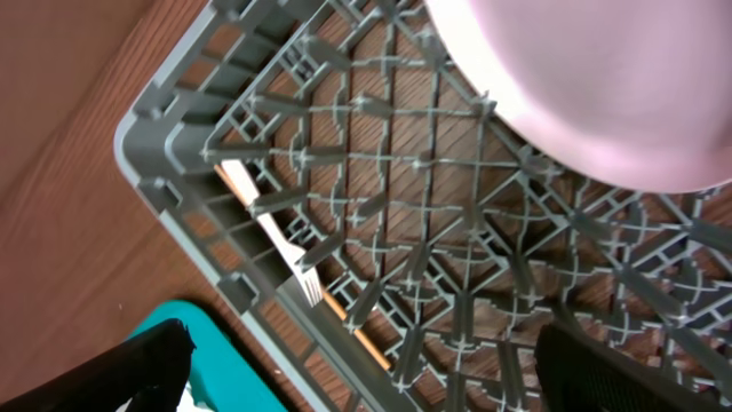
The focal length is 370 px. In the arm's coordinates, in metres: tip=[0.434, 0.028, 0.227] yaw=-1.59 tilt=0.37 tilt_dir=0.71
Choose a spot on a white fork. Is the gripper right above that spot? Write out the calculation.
White fork: pixel (237, 173)
Spot straight below the gripper: (432, 206)
Gap right in the image ~ -0.175 m
Gap up in the image ~ 0.025 m
Image right, in the arm's axes = (cos(yaw), sin(yaw)) = (cos(-1.59), sin(-1.59)) = (-0.019, -1.000)
Image up, in the arm's axes = (-sin(yaw), cos(yaw)) = (1.000, -0.019)
Move = gap right * image right + gap up * image up = -0.175 * (-0.019, -1.000) + 0.025 * (1.000, -0.019) = (0.028, 0.175) m
New position = tip + move = (0.434, 0.028) + (0.028, 0.175) = (0.462, 0.203) m
Distance to move = sqrt(0.028**2 + 0.175**2) = 0.177 m
Lined up (within 0.02 m)? 0.177 >= 0.02, so no
